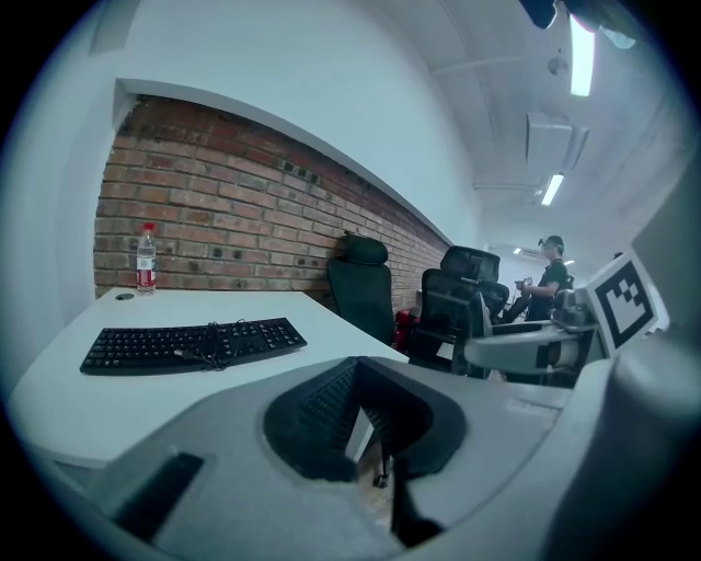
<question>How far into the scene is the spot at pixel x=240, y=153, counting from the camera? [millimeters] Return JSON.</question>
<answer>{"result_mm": 471}</answer>
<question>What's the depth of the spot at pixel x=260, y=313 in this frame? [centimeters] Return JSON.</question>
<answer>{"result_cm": 47}</answer>
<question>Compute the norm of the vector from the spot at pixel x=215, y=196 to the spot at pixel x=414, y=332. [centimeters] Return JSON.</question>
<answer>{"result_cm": 121}</answer>
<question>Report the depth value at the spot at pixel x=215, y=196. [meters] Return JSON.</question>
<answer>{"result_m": 0.46}</answer>
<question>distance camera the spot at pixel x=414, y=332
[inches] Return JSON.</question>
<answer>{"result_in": 39}</answer>
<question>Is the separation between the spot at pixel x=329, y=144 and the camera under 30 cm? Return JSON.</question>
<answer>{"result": false}</answer>
